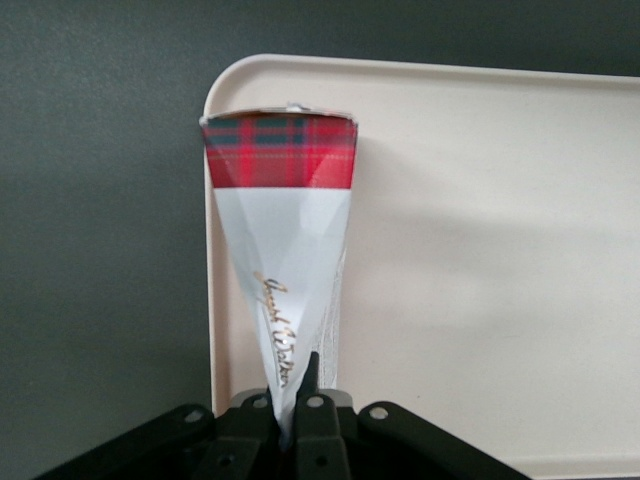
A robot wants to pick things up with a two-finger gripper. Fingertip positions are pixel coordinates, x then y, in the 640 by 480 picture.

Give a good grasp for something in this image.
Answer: [[192, 318], [238, 318]]

